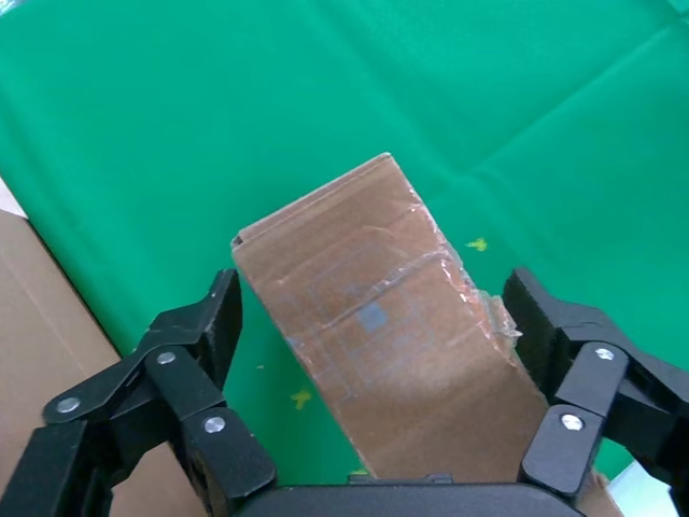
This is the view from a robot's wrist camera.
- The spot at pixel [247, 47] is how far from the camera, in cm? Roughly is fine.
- ~37 centimetres
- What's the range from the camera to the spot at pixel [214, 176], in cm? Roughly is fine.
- ~36 centimetres
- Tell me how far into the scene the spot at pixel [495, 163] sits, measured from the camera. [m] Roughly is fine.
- ~0.39 metres
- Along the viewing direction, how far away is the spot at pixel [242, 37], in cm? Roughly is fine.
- ~37 centimetres
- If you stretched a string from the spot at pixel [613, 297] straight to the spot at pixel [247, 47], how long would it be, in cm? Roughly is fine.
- ~37 centimetres
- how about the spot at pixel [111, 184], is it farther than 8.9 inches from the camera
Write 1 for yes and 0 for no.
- 1
